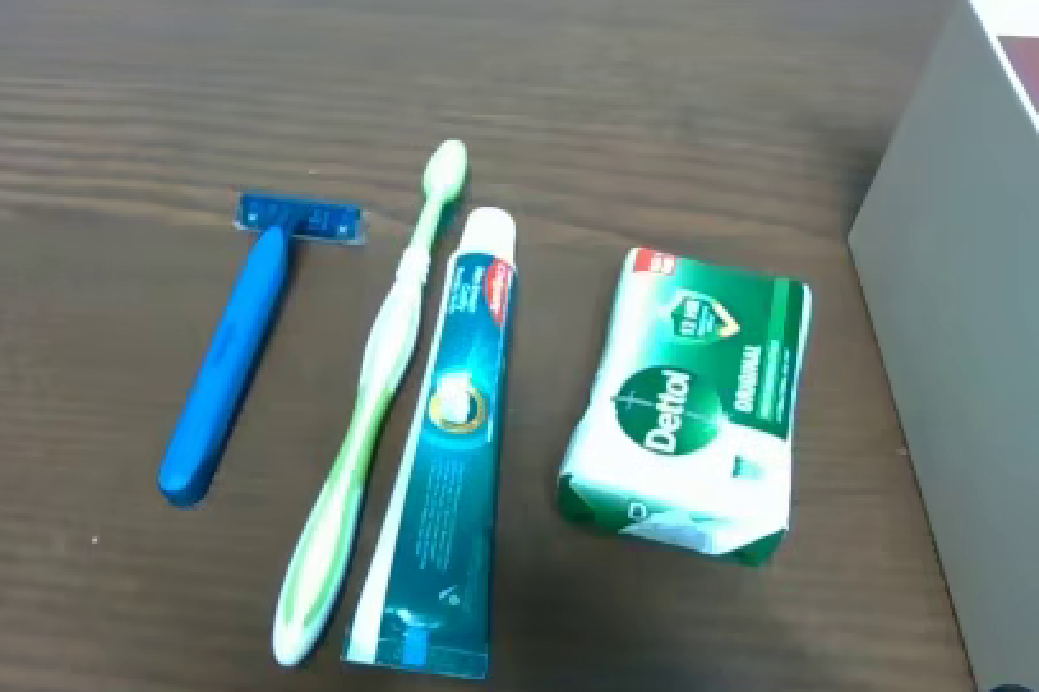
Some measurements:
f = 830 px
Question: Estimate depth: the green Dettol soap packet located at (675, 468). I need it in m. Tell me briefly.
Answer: The camera is separated from the green Dettol soap packet located at (675, 468) by 0.203 meters.

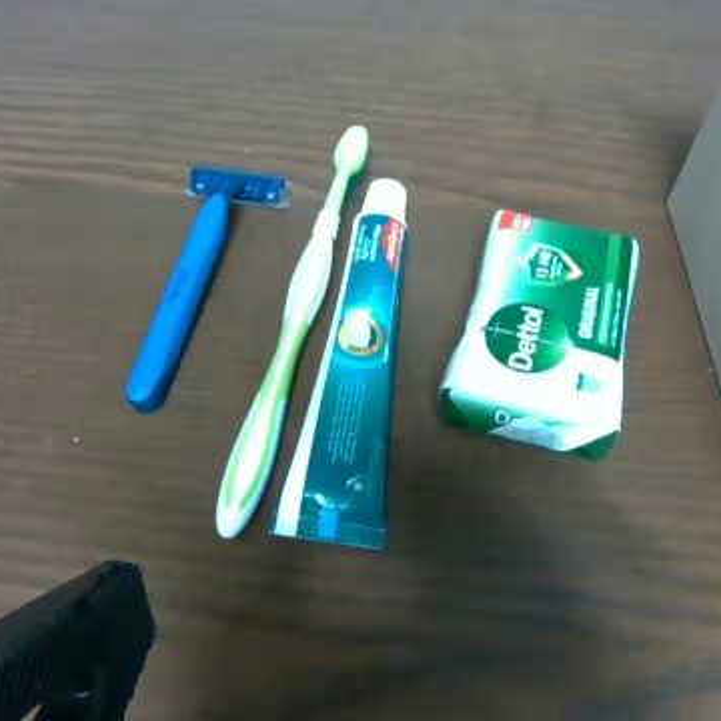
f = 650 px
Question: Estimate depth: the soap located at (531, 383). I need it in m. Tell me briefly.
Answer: The camera is separated from the soap located at (531, 383) by 0.203 meters.

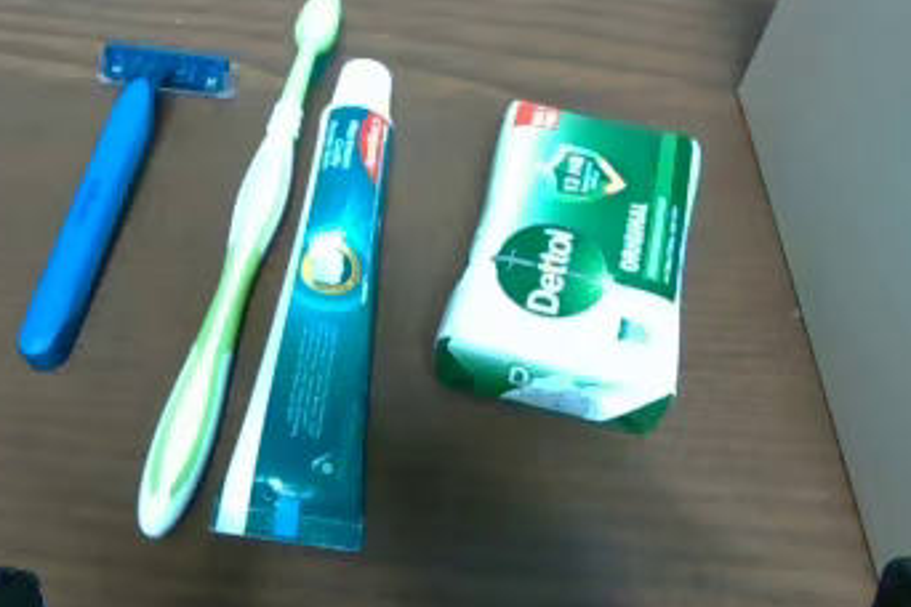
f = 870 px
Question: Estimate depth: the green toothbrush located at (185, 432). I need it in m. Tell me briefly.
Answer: The camera is separated from the green toothbrush located at (185, 432) by 0.204 meters.

